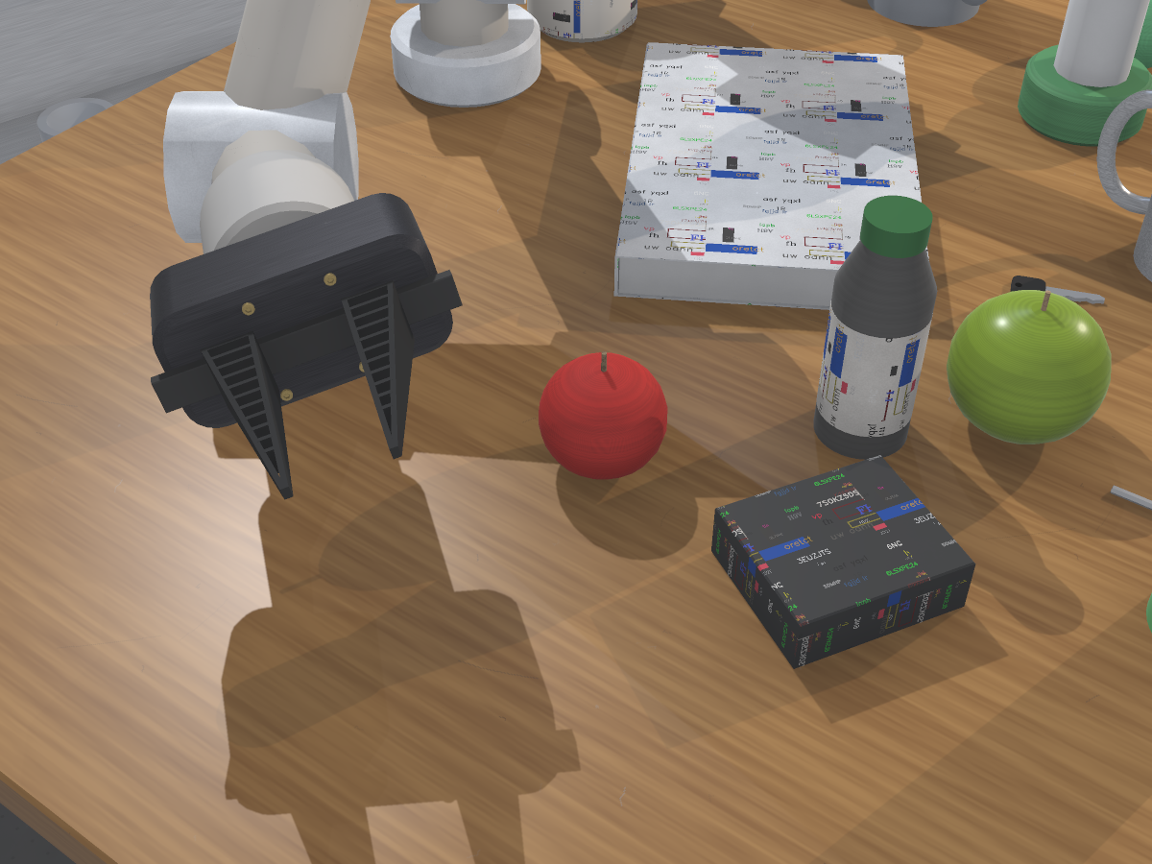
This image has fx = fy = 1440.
From this vantage point, how far off is the box seen at (x=840, y=560) in meters? Format: JSON

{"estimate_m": 0.615}

Please tell me the depth of the bottle seen at (x=877, y=332) as seen from the camera. I need it in meters. Format: JSON

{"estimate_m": 0.652}

Range to the book seen at (x=758, y=171) in meters? Format: JSON

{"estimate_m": 0.847}

